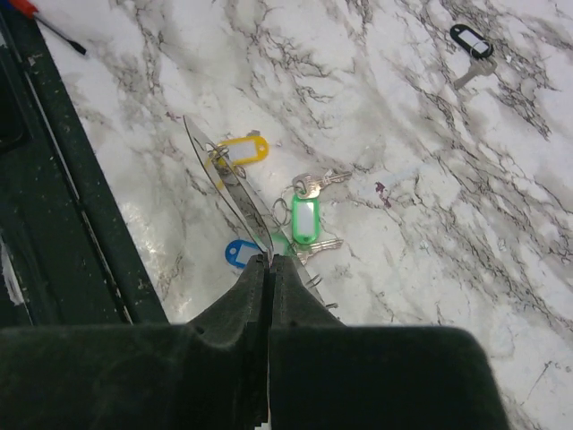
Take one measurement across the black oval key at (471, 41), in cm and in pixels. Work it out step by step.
Real span ≈ 5.0 cm
Edge pixels: (453, 25), (489, 57)
Span in the image = √((489 − 453)² + (57 − 25)²) = 48 px
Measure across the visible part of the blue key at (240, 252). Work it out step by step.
Real span ≈ 2.6 cm
Edge pixels: (228, 262), (253, 242)
Span in the image = √((253 − 228)² + (262 − 242)²) = 32 px
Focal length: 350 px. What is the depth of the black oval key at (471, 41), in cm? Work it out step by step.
Depth = focal length × real span / span in the image = 350 × 5.0 / 48 = 36.5 cm
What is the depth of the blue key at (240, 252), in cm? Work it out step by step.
Depth = focal length × real span / span in the image = 350 × 2.6 / 32 = 28.4 cm
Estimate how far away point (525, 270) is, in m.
0.294
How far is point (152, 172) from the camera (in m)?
0.308
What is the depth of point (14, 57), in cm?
33.7
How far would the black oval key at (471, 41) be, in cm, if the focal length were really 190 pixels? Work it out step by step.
Depth = focal length × real span / span in the image = 190 × 5.0 / 48 = 19.8 cm
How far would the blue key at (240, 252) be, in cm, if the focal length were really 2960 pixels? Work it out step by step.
Depth = focal length × real span / span in the image = 2960 × 2.6 / 32 = 240.5 cm
